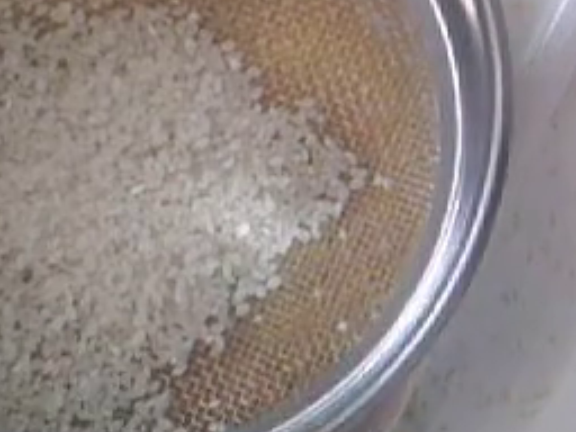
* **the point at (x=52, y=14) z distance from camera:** 32.4 cm.
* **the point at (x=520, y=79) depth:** 31.9 cm.
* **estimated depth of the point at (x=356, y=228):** 30.6 cm.
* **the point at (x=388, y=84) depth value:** 31.4 cm.
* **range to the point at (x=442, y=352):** 31.1 cm.
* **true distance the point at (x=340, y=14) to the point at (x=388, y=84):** 2.5 cm.
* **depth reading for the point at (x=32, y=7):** 32.4 cm.
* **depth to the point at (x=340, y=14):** 31.8 cm.
